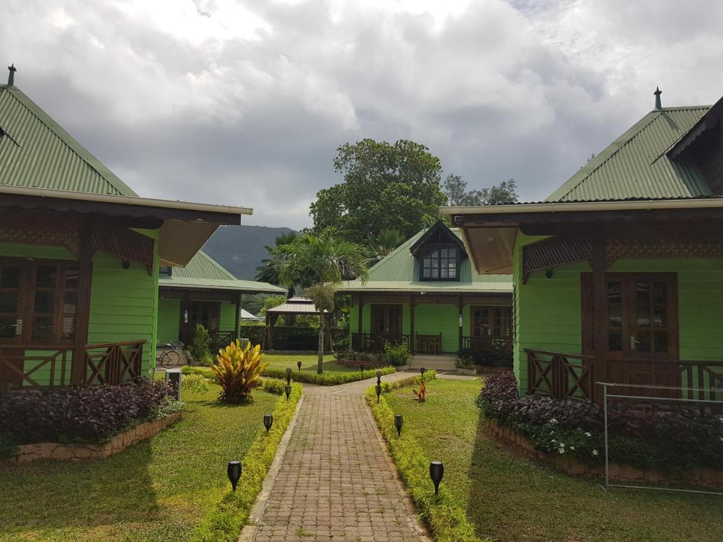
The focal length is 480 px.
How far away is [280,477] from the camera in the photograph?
585 cm

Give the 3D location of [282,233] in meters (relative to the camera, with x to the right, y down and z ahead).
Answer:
(-6.00, -2.81, 36.47)

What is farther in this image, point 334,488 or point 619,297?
point 619,297

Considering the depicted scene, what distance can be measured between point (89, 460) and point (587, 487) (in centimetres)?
629

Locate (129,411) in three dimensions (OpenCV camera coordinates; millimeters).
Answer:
(-3422, 2064, 7094)

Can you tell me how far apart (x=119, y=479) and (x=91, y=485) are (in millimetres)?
298

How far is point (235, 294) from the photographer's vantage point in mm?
22500

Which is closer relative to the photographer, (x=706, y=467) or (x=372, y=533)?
(x=372, y=533)

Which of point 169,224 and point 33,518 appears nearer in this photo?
point 33,518

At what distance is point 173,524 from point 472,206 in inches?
204

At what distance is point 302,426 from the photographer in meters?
8.82

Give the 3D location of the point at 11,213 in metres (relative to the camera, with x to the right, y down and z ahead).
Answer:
(-4.83, -0.79, 6.64)

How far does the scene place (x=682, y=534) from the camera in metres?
4.52

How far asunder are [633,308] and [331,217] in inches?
1268

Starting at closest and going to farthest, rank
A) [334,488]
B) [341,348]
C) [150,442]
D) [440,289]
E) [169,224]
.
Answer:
[334,488] → [150,442] → [169,224] → [440,289] → [341,348]

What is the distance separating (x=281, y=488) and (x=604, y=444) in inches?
157

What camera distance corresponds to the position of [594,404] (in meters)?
6.55

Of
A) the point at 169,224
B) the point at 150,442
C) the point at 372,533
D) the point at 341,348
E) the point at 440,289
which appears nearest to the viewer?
the point at 372,533

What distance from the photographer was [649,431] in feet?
19.8

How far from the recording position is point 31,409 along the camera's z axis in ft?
20.6

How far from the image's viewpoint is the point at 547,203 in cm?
641

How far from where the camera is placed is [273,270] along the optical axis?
33.9m

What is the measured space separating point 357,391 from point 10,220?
9039 millimetres
